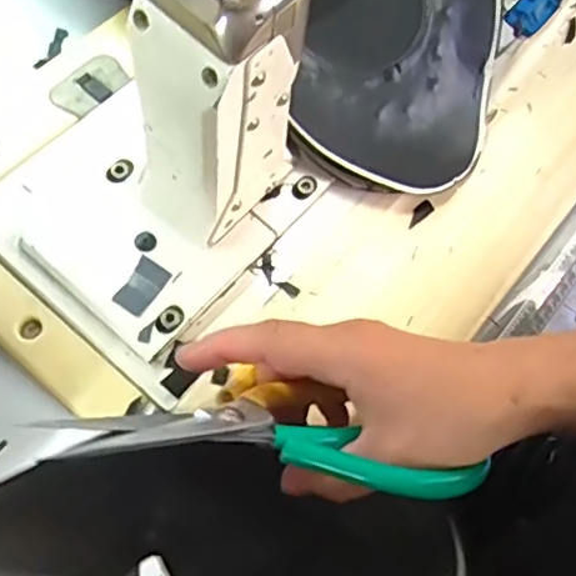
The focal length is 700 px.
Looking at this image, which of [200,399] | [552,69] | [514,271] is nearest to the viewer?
[200,399]

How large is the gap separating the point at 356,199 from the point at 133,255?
0.138 metres

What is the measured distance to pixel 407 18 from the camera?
1.386ft

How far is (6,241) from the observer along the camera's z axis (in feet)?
1.315

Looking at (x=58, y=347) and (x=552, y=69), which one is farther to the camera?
(x=552, y=69)

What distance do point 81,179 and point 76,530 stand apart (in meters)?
0.230

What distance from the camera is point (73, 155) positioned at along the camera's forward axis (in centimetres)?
42.3

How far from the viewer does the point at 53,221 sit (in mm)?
404

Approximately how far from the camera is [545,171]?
17.39 inches

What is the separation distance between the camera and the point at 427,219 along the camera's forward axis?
0.426m

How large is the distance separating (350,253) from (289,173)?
2.41 inches

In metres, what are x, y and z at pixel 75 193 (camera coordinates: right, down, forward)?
(-0.121, -0.055, 0.411)

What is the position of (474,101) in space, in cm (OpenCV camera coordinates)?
(12.2, -12.2, 44.3)

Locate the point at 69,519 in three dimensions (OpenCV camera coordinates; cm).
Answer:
(-7.1, 7.5, 24.1)

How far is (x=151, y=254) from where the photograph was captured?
1.307 ft

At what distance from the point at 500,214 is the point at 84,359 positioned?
26.4cm

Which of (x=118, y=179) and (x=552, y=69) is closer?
(x=118, y=179)

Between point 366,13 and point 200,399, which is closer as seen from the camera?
point 200,399

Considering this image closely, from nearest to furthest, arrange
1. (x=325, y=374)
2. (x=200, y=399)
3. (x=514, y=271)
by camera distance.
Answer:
(x=325, y=374) → (x=200, y=399) → (x=514, y=271)

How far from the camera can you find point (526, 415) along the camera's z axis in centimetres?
28.4

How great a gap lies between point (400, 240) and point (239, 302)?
0.344 ft

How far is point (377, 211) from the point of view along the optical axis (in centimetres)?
43.1

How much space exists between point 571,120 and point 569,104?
1.6 cm
